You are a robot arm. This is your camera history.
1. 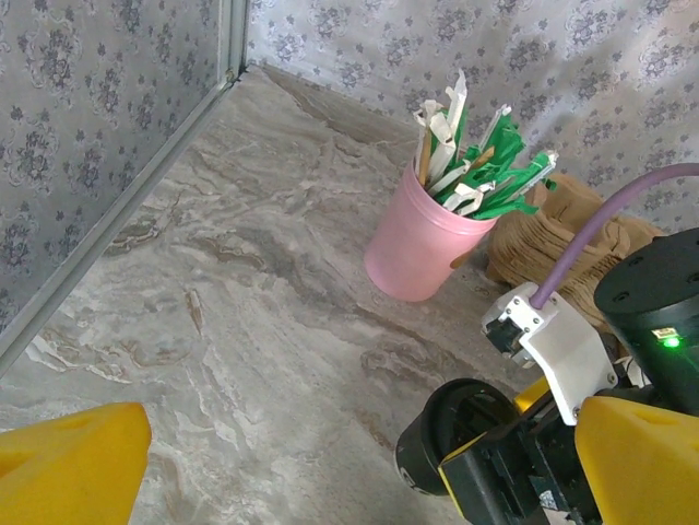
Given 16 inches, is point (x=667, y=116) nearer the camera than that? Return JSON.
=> {"estimate": false}
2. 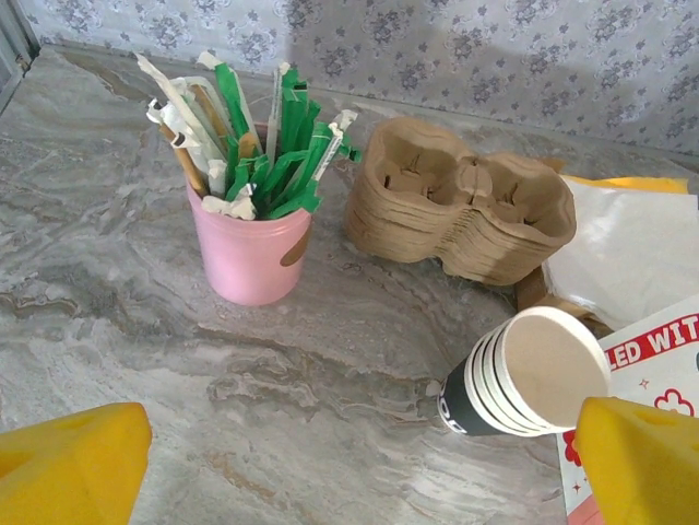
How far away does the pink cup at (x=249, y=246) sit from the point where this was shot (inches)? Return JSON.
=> {"estimate_in": 13.7}
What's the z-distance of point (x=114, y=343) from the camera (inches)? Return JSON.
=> {"estimate_in": 16.0}
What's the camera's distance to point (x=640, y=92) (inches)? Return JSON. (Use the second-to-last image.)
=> {"estimate_in": 24.7}
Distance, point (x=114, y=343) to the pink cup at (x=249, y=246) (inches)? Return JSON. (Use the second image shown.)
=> {"estimate_in": 7.1}
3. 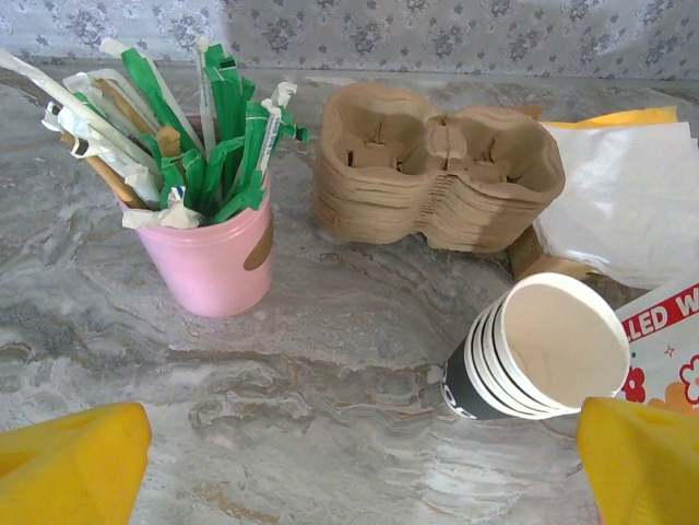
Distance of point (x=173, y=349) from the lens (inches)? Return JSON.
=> {"estimate_in": 15.3}
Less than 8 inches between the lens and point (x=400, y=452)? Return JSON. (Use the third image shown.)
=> {"estimate": false}
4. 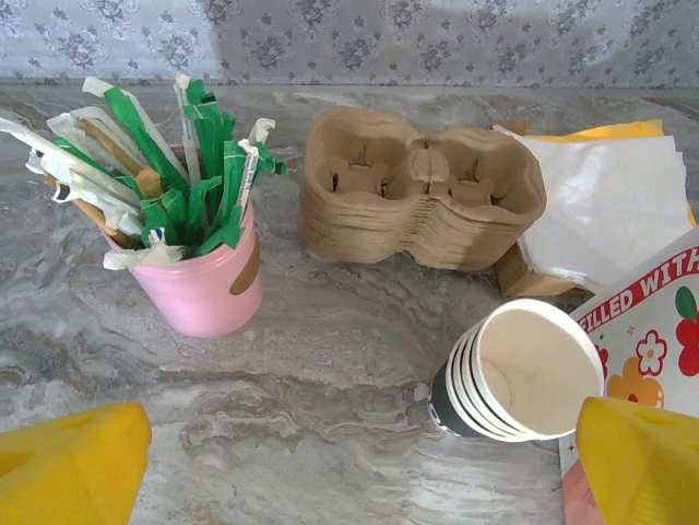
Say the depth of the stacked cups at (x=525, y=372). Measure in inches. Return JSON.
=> {"estimate_in": 13.9}
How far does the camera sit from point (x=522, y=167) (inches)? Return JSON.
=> {"estimate_in": 15.6}
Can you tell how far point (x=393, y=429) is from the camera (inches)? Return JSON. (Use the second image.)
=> {"estimate_in": 16.5}
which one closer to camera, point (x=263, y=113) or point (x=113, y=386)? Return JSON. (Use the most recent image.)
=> {"estimate": "point (x=113, y=386)"}
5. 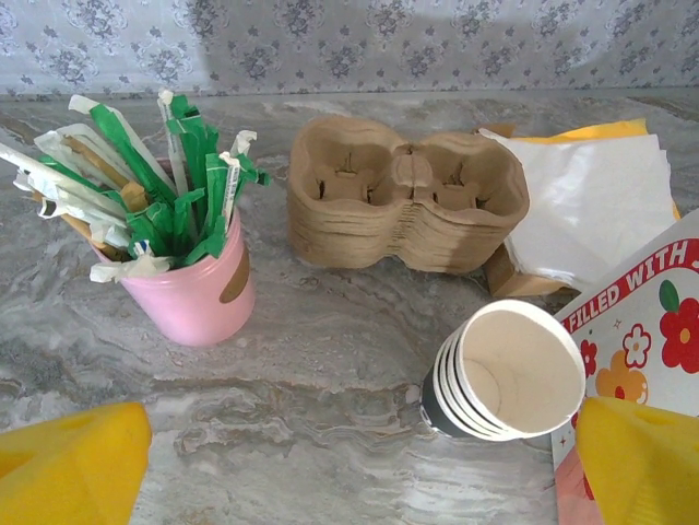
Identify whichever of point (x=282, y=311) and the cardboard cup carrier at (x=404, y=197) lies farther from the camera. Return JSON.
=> {"estimate": "point (x=282, y=311)"}
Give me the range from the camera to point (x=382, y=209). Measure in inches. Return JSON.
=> {"estimate_in": 14.1}
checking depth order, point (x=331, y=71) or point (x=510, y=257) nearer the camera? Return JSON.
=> {"estimate": "point (x=510, y=257)"}
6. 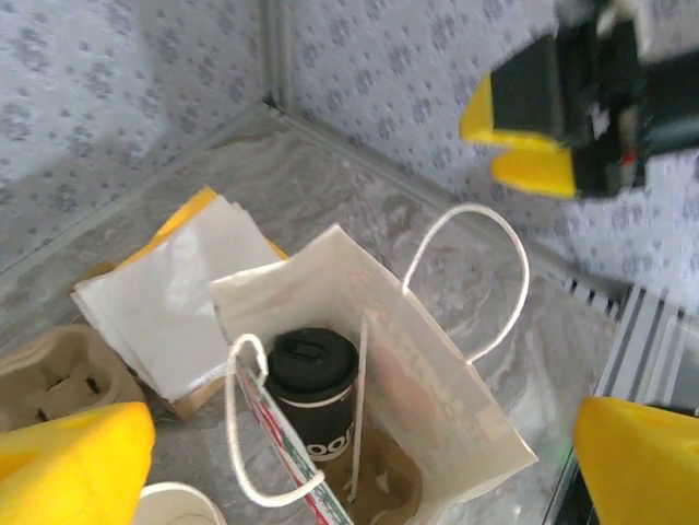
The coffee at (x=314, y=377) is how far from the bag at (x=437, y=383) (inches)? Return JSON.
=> {"estimate_in": 4.3}
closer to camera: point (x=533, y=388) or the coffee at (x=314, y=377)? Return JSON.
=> {"estimate": "coffee at (x=314, y=377)"}
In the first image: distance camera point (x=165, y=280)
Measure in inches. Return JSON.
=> {"estimate_in": 17.8}
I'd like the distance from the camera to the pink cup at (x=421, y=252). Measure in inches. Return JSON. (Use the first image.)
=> {"estimate_in": 17.7}
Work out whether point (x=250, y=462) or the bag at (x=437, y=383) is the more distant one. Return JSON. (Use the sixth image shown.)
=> {"estimate": "point (x=250, y=462)"}
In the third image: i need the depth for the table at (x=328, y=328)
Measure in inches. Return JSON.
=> {"estimate_in": 16.5}
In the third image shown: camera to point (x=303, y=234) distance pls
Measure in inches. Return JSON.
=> {"estimate_in": 18.2}
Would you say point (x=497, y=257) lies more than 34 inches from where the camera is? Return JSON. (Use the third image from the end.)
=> {"estimate": false}
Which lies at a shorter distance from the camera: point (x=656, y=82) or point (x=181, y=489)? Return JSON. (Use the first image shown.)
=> {"estimate": "point (x=181, y=489)"}
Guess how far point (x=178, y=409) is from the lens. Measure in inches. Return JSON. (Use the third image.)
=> {"estimate_in": 14.5}
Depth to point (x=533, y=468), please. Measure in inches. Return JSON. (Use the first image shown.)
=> {"estimate_in": 9.1}
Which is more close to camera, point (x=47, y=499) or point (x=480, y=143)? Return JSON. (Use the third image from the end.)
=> {"estimate": "point (x=47, y=499)"}
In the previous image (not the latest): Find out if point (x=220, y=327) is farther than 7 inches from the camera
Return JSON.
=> {"estimate": true}
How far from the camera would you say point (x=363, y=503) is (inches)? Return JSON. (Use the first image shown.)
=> {"estimate_in": 15.1}
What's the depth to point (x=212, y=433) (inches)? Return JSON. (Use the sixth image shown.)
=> {"estimate_in": 19.2}
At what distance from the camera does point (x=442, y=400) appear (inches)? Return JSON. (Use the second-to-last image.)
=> {"estimate_in": 12.4}
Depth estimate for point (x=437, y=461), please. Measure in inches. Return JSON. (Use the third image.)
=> {"estimate_in": 14.7}
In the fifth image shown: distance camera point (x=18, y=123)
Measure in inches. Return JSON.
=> {"estimate_in": 20.9}
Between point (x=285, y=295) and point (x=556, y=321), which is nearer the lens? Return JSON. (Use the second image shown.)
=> {"estimate": "point (x=556, y=321)"}
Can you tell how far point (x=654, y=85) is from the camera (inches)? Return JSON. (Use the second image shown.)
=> {"estimate_in": 25.1}
